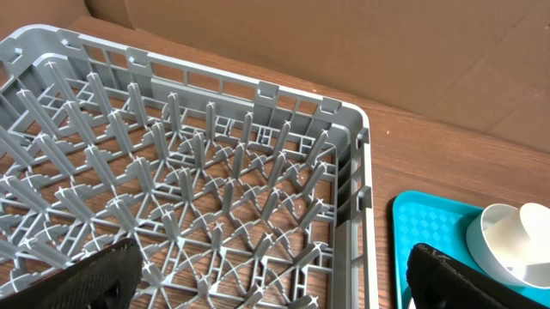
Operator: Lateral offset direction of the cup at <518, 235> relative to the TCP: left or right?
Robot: right
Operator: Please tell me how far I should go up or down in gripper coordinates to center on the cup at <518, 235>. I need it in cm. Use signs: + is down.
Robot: 18.6
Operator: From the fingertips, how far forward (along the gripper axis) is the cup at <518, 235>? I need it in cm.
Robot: 21.4
